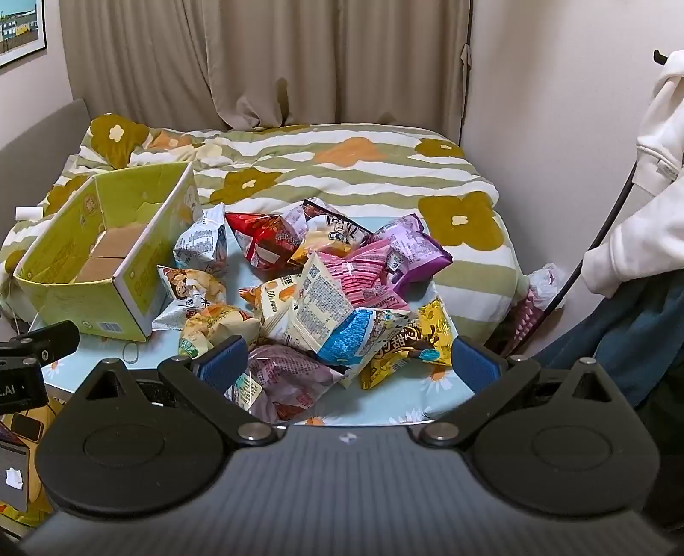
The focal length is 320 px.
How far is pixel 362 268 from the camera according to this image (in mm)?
371

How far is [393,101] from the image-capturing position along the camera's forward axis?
1412mm

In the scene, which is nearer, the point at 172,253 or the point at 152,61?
the point at 172,253

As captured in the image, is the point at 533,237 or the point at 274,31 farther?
the point at 274,31

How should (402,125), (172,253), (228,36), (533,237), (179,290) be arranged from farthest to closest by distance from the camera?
(402,125)
(228,36)
(533,237)
(172,253)
(179,290)

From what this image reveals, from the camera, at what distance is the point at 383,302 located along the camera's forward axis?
0.369 meters

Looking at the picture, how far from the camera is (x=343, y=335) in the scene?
0.282 meters

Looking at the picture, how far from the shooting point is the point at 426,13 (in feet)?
3.599

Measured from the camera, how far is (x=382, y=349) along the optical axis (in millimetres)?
329

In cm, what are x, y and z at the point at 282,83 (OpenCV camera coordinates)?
(-29.5, -83.4, 127.7)

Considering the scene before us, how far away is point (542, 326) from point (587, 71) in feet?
2.644

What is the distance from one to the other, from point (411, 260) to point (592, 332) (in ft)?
0.843

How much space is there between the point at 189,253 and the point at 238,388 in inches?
8.38

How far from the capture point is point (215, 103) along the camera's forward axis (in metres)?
1.244

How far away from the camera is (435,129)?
1527 mm

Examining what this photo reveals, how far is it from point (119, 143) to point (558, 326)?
1.805 metres

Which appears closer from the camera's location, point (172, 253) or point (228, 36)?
point (172, 253)

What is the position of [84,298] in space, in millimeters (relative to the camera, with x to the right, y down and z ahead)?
(-325, 42, 294)

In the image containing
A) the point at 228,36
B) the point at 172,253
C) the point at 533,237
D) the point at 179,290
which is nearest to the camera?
the point at 179,290

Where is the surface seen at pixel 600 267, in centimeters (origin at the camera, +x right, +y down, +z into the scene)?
(27.8, 0.3, 26.7)

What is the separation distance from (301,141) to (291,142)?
0.038m

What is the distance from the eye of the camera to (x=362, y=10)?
111.2cm

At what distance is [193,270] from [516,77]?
47.33 inches
